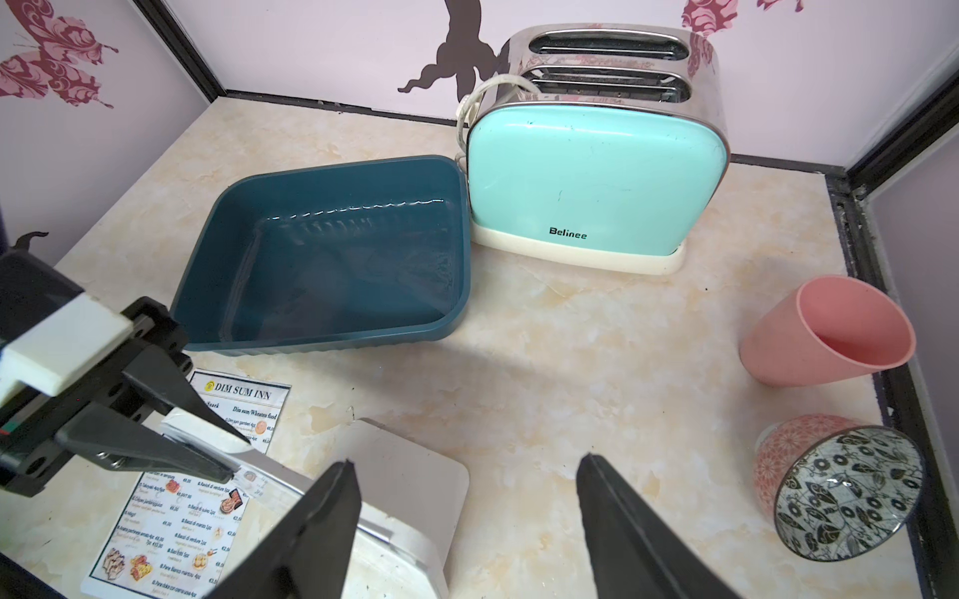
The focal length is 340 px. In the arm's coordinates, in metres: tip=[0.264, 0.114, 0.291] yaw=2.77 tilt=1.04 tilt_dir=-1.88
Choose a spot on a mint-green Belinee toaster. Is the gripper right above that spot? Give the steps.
Mint-green Belinee toaster: pixel (597, 160)
Spot straight below the gripper: (497, 509)
Error right in the picture ≈ 0.108 m
Error up in the picture ≈ 0.259 m
Picture right, in the arm's axes = (cos(yaw), sin(yaw)) = (cos(2.77), sin(2.77)) = (-0.932, 0.363)
Picture up, in the arm's axes = (-sin(yaw), cos(yaw)) = (-0.363, -0.932)
Move = error right · picture right + error up · picture up = 0.108 · (-0.932, 0.363) + 0.259 · (-0.363, -0.932) = (-0.195, -0.202) m
New position = tip + move = (0.264, 0.114) + (-0.195, -0.202) = (0.069, -0.088) m
Distance to move = √((-0.195)² + (-0.202)²) = 0.281 m
Lined up (within 0.02 m)? 0.281 ≥ 0.02, so no
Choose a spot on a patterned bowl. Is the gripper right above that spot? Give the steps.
Patterned bowl: pixel (837, 472)
Spot straight below the gripper: (497, 509)
Error right in the picture ≈ 0.305 m
Error up in the picture ≈ 0.028 m
Picture right, in the arm's axes = (cos(yaw), sin(yaw)) = (cos(2.77), sin(2.77)) = (-0.932, 0.363)
Picture up, in the arm's axes = (-sin(yaw), cos(yaw)) = (-0.363, -0.932)
Move = error right · picture right + error up · picture up = 0.305 · (-0.932, 0.363) + 0.028 · (-0.363, -0.932) = (-0.294, 0.085) m
New position = tip + move = (0.264, 0.114) + (-0.294, 0.085) = (-0.030, 0.199) m
Distance to move = √((-0.294)² + 0.085²) = 0.306 m
Lined up (within 0.02 m)? 0.306 ≥ 0.02, so no
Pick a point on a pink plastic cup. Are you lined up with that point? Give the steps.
Pink plastic cup: pixel (837, 331)
Spot straight below the gripper: (497, 509)
Error right in the picture ≈ 0.328 m
Error up in the picture ≈ 0.134 m
Picture right, in the arm's axes = (cos(yaw), sin(yaw)) = (cos(2.77), sin(2.77)) = (-0.932, 0.363)
Picture up, in the arm's axes = (-sin(yaw), cos(yaw)) = (-0.363, -0.932)
Move = error right · picture right + error up · picture up = 0.328 · (-0.932, 0.363) + 0.134 · (-0.363, -0.932) = (-0.354, -0.006) m
New position = tip + move = (0.264, 0.114) + (-0.354, -0.006) = (-0.090, 0.108) m
Distance to move = √((-0.354)² + (-0.006)²) = 0.354 m
Lined up (within 0.02 m)? 0.354 ≥ 0.02, so no
